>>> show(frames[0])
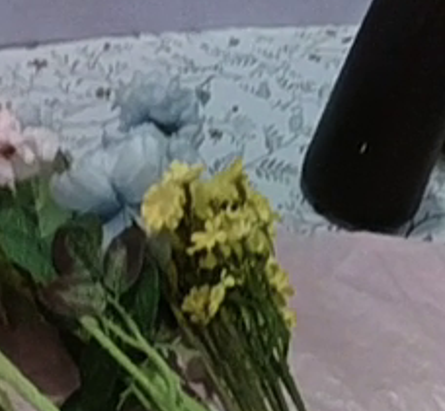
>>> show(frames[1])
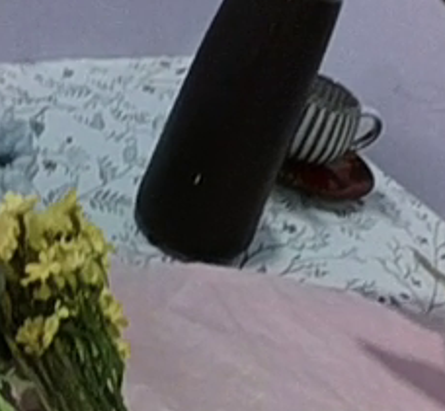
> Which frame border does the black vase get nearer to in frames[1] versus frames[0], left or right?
left
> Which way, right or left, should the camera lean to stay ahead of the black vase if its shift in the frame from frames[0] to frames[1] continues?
left
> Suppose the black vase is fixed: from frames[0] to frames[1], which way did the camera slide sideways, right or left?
right
